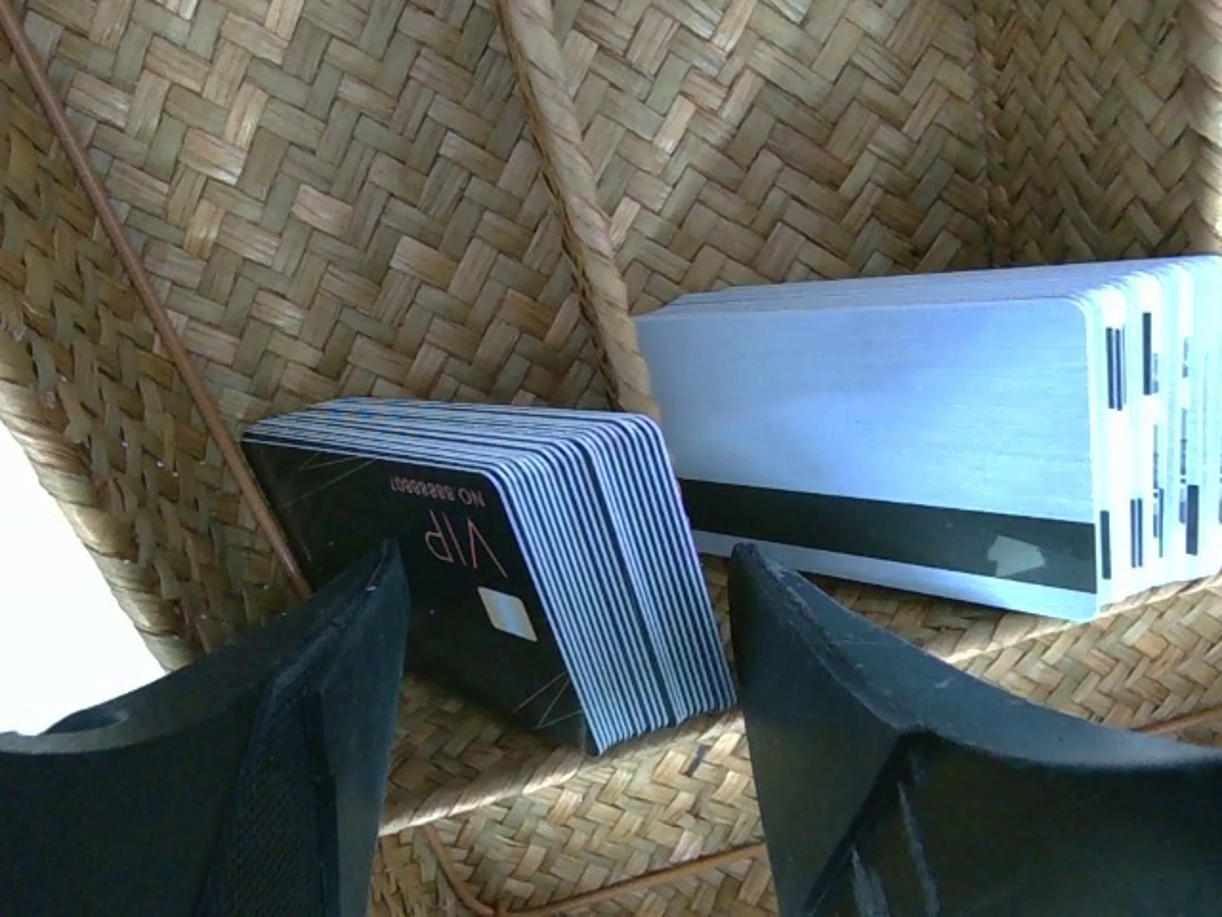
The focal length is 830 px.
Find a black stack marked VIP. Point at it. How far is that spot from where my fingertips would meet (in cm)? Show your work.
Where the fingertips would meet: pixel (569, 566), depth ≈ 14.9 cm
Black stack marked VIP: pixel (491, 554), depth ≈ 12.4 cm
Ahead = object depth − fingertip depth = 12.4 − 14.9 = -2.5 cm
Right of the fingertips ≈ -1.2 cm
Down from the fingertips ≈ -0.5 cm
Total distance = √(ahead² + right² + down²) = √((-2.5)² + (-1.2)² + (-0.5)²) = 2.8 cm
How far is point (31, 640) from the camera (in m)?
0.193
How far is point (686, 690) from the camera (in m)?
0.133
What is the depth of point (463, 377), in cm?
17.6
